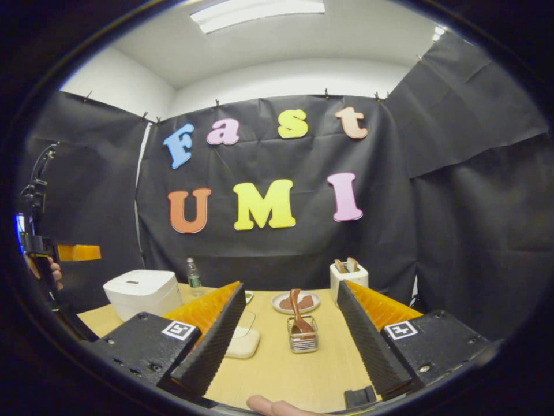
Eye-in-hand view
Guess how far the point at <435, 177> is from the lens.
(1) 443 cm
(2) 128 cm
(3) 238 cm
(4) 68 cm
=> (4)
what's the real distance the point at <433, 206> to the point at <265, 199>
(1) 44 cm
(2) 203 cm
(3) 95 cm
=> (3)
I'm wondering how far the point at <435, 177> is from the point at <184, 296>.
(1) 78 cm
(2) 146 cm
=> (2)
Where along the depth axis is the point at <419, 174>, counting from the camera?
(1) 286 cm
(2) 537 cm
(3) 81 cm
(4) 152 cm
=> (3)
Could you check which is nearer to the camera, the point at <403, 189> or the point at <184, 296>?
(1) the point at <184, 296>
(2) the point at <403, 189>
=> (1)
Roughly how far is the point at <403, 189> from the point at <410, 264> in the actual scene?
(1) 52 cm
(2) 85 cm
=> (1)
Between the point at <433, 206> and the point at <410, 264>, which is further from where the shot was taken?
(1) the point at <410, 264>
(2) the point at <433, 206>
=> (1)
